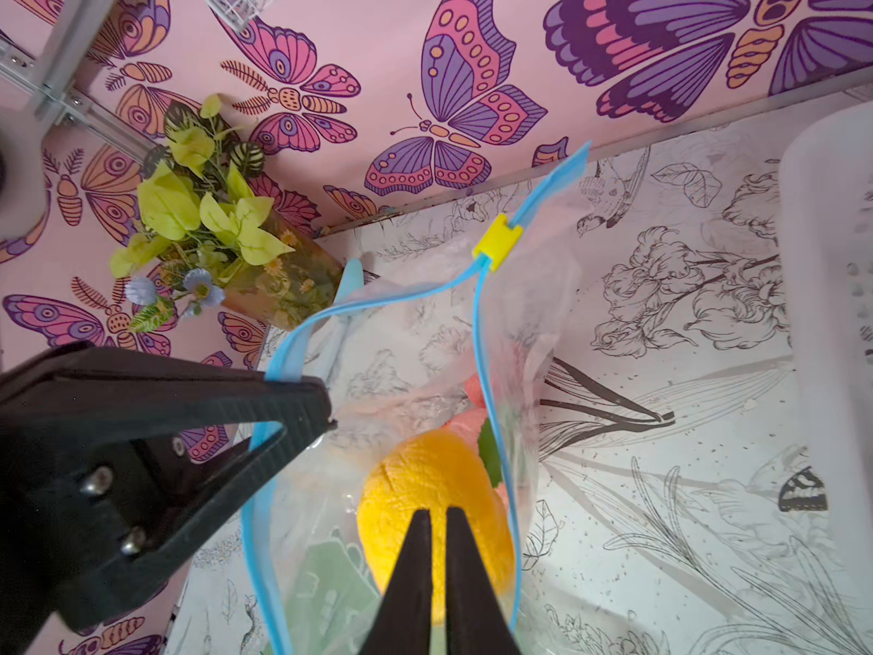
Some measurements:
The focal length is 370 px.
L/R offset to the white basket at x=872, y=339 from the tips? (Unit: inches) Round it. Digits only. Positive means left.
-12
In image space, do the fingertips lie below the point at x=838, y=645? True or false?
False.
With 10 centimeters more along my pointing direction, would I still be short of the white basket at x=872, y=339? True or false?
True.
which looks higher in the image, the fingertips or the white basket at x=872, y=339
The white basket at x=872, y=339.
